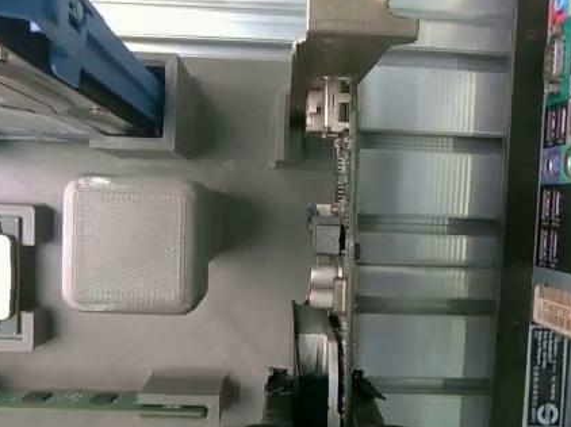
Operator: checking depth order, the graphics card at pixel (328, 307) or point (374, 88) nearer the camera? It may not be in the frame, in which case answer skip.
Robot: The graphics card at pixel (328, 307).
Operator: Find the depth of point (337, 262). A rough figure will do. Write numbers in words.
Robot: Fifteen centimetres.
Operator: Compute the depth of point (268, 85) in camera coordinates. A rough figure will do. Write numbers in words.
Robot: Twenty-five centimetres.
